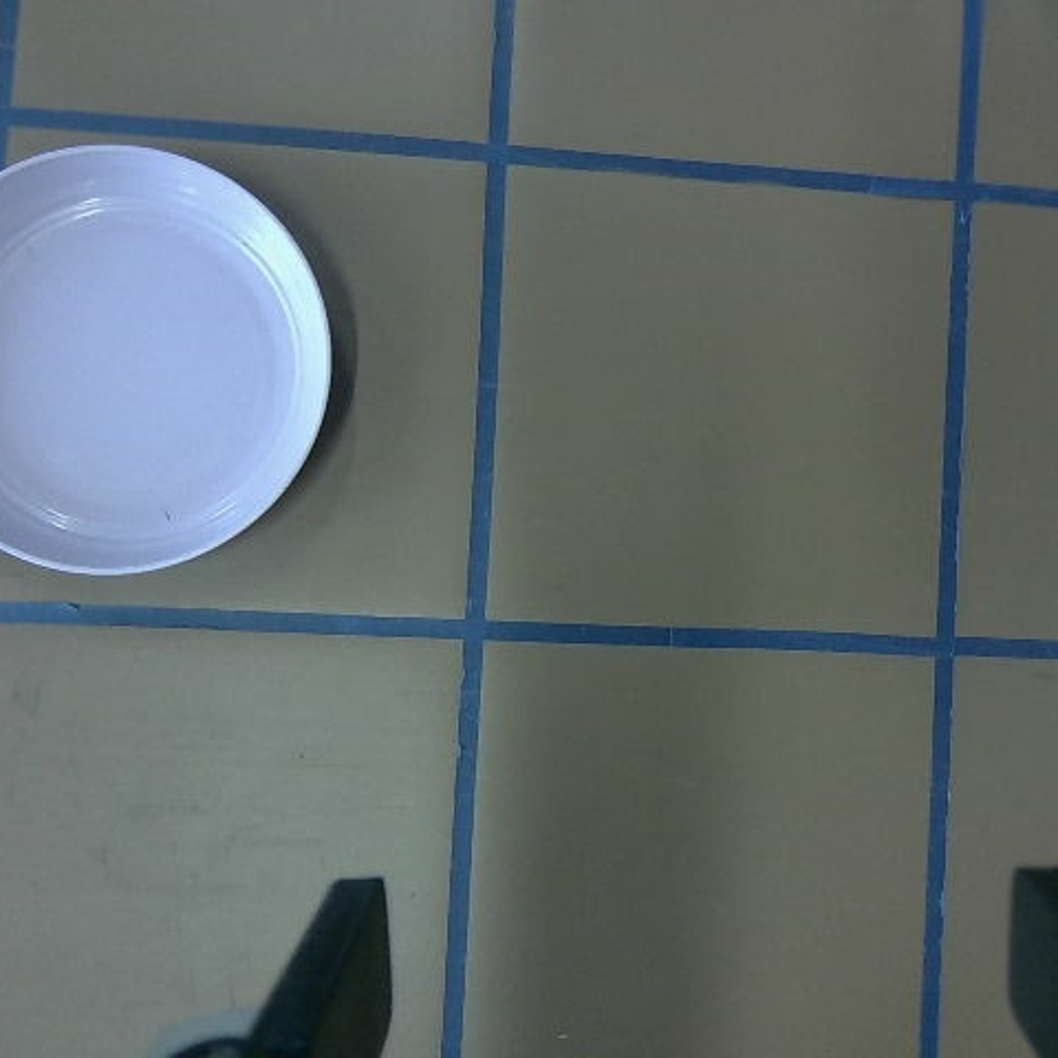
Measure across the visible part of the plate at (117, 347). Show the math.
True size ≈ 19.7 cm
Edge pixels: (115, 146), (115, 571)
Size in pixels = 571 - 146 = 425 px
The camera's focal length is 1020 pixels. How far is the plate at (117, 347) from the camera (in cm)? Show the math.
Depth = focal length × true size / size in pixels = 1020 × 19.7 / 425 = 47.3 cm
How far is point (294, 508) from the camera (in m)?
0.494
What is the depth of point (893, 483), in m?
0.521
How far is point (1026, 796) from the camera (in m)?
0.521
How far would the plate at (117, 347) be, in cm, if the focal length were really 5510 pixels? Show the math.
Depth = focal length × true size / size in pixels = 5510 × 19.7 / 425 = 255.4 cm
